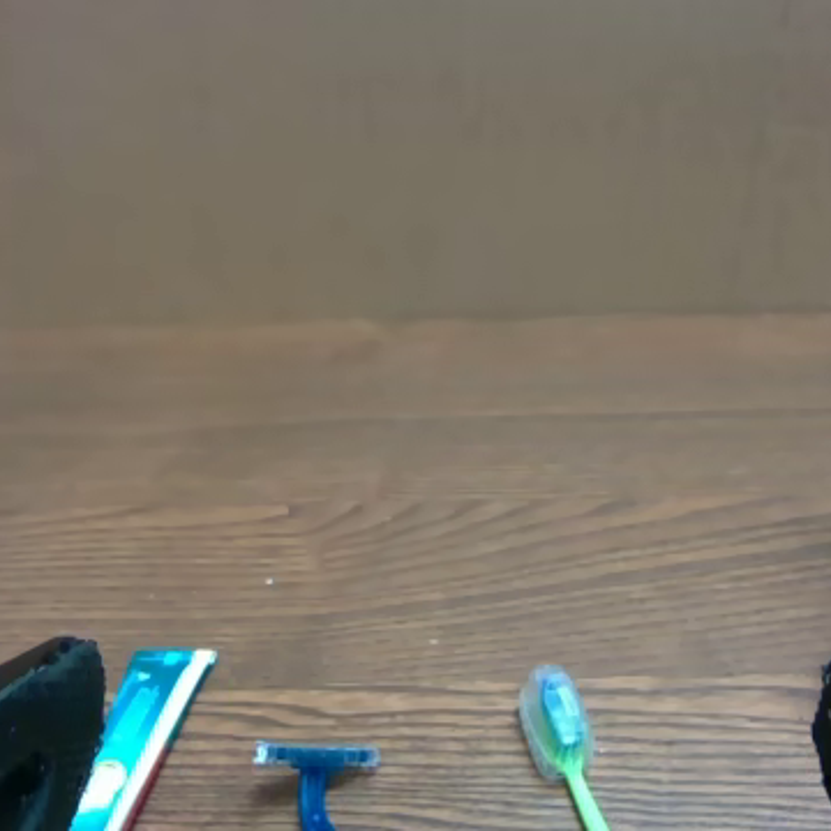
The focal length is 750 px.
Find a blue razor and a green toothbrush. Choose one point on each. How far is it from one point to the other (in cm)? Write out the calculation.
Blue razor: pixel (319, 762), depth ≈ 25.3 cm
Green toothbrush: pixel (550, 707), depth ≈ 26.0 cm
Offset in the image plane ≈ 8.1 cm
Depth offset = 26.0 - 25.3 = 0.7 cm
Straight-line distance = √(offset in the image plane² + depth offset²) = √(8.1² + 0.7²) = 8.1 cm
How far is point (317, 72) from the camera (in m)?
0.519
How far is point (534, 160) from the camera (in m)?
0.551
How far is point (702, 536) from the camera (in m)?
0.373
